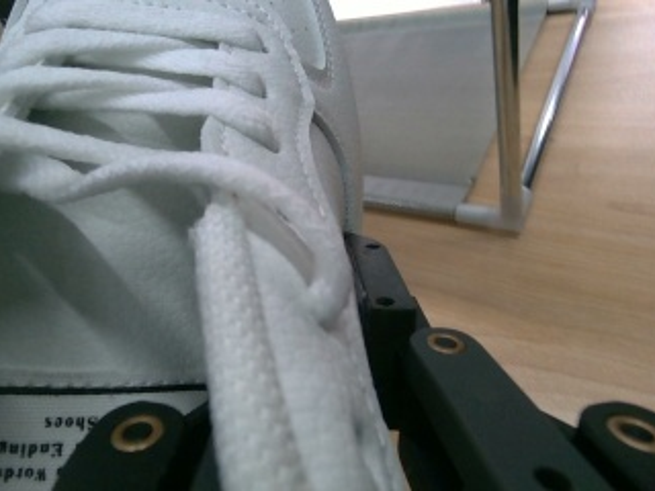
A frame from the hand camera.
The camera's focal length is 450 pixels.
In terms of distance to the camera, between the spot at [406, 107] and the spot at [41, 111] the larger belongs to the spot at [406, 107].
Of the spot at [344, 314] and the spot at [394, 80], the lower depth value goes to the spot at [344, 314].
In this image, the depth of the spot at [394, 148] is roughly 33.0 cm.
